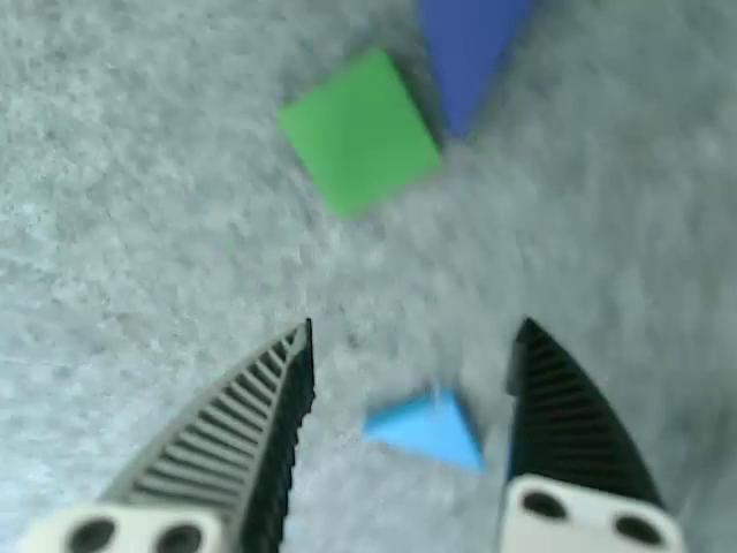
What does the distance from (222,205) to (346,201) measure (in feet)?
0.13

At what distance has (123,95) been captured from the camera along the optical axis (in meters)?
0.15

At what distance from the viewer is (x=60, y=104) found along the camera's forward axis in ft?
0.50

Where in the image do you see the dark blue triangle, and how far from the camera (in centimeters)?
(466, 52), 13.9 centimeters

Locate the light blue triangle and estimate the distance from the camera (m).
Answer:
(426, 427), 0.185 m

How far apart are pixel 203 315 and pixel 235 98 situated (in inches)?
2.78

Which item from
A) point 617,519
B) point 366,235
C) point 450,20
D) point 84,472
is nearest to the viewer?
point 617,519

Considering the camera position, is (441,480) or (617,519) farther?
(441,480)

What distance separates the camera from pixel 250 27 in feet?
0.47

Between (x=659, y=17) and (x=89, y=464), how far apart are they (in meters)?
0.23

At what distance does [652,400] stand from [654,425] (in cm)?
1.2

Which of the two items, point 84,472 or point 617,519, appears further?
point 84,472

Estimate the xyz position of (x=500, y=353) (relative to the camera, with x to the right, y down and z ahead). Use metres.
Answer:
(0.049, 0.028, 0.178)

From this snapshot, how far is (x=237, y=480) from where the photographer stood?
0.263ft

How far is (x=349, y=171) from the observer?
0.496 ft

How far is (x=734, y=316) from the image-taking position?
0.566ft

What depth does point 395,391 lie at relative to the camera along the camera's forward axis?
7.25 inches

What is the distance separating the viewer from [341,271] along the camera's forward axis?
0.546ft

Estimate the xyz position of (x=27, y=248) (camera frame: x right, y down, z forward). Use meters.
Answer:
(-0.106, -0.007, 0.169)
